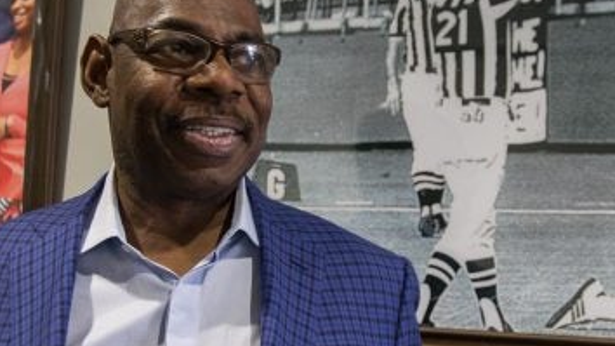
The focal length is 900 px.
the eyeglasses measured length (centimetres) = 14.8
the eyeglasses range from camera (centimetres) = 77.3
